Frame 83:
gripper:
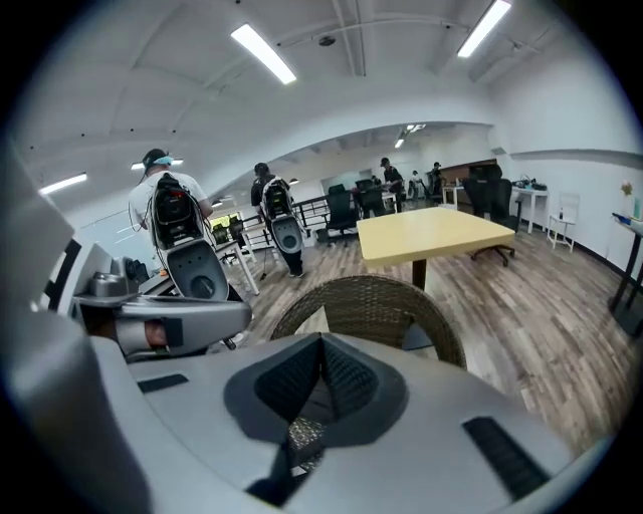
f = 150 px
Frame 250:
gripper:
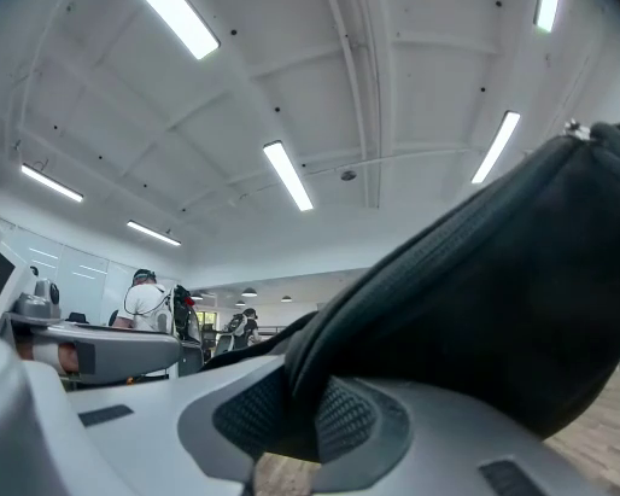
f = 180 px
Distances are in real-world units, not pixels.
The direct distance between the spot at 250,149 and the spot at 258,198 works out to 1.2 metres.
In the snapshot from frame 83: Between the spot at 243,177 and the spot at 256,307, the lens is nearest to the spot at 256,307.
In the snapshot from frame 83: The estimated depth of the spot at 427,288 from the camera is 1.3 metres.
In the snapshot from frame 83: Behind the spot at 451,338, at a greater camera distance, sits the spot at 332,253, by 2.4 metres.
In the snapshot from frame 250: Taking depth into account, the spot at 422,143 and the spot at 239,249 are 4.3 metres apart.
